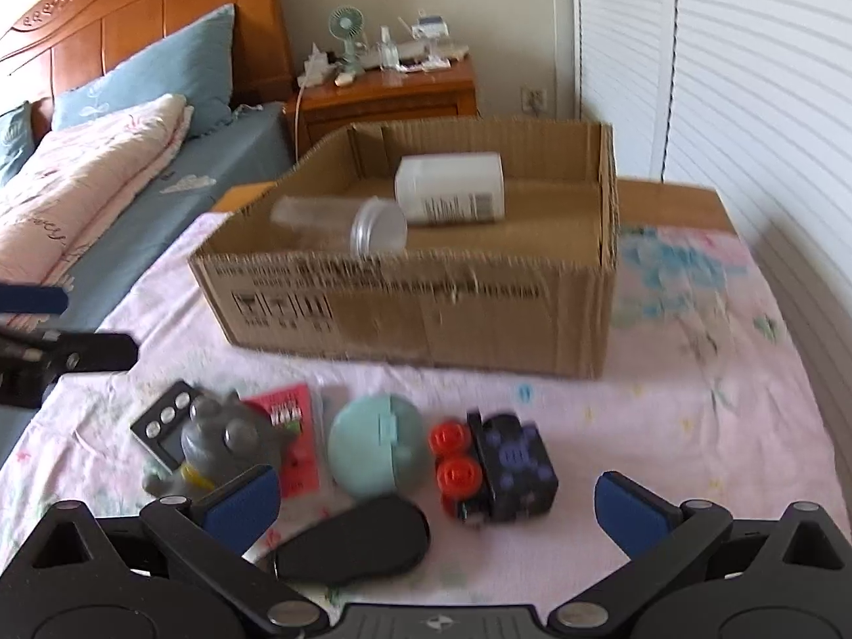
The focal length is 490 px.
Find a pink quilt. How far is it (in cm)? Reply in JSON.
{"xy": [702, 405], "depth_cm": 24.3}
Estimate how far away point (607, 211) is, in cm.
25.7
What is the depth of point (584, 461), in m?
0.233
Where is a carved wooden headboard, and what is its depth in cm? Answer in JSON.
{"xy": [103, 16], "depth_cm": 98.2}
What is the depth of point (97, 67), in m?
1.075
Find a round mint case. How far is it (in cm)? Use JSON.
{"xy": [377, 437], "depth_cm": 23.4}
